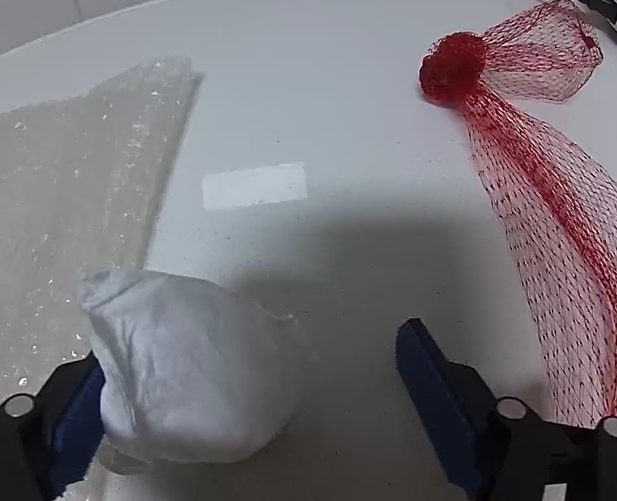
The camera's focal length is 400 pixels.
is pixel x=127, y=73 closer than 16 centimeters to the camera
no

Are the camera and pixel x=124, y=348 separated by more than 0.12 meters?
no

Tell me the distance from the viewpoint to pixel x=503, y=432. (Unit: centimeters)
7.0 centimeters

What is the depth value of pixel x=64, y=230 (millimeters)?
157 millimeters

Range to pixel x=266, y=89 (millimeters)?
198 millimeters

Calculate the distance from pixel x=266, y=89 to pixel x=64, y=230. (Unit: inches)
4.9 inches

